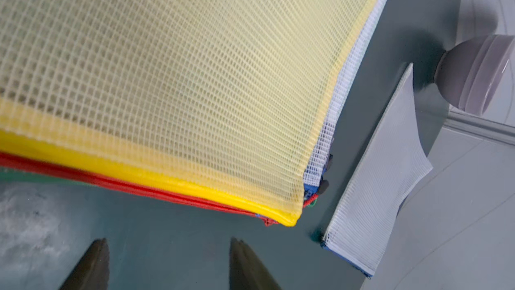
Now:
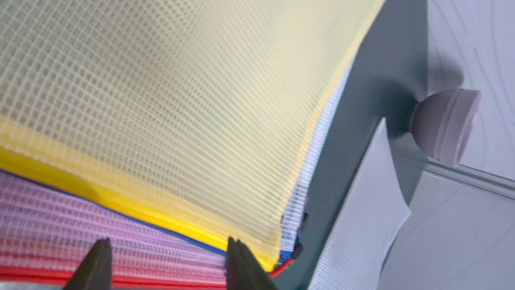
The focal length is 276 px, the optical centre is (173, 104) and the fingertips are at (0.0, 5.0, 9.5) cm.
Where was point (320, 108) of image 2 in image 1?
[342, 60]
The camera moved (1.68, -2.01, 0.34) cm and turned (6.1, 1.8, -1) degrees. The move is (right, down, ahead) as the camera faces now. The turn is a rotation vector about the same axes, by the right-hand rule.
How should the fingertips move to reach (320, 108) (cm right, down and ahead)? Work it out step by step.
Same point in image 1: (342, 60)
Lens distortion: small, but non-square pixels can throw off triangulation
Depth by eye: about 21.0 cm
Right of the camera = (x - centre x) * depth / focal length = (320 - 173) * 21.0 / 276 = 11.2 cm
Down from the camera = (y - centre y) * depth / focal length = (108 - 104) * 21.0 / 276 = 0.3 cm
Offset = (right, down, depth) - fingertips = (11.2, 0.3, 21.0) - (0.0, 5.0, 9.5) = (11.2, -4.7, 11.5) cm
If I closed now, would that point be between the fingertips? no
